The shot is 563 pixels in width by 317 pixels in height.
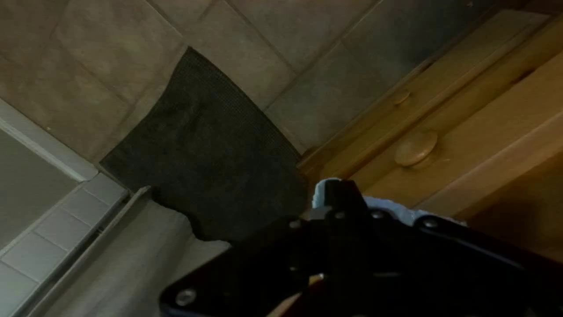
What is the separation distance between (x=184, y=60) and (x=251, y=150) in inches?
13.56

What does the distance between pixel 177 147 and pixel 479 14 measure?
955 mm

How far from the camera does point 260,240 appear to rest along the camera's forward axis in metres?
0.11

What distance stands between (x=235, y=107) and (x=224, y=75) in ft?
0.33

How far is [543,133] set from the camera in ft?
0.75

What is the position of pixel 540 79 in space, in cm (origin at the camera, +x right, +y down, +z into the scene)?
(20.6, -6.5, 25.9)

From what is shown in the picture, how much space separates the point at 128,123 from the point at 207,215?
425 millimetres

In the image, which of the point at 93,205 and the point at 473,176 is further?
the point at 93,205

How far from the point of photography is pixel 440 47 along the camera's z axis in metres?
0.87

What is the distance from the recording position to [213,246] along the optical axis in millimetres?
1176

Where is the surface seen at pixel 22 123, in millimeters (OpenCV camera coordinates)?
(-880, -124, 1088)

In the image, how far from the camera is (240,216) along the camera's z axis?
1.20 m

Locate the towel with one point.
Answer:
(396, 209)

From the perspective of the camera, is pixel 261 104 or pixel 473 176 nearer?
pixel 473 176

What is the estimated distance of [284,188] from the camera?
3.717 feet

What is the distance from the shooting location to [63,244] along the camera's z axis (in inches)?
36.59

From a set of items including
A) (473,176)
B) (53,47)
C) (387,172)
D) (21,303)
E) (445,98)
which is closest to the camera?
(473,176)

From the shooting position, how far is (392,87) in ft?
2.92
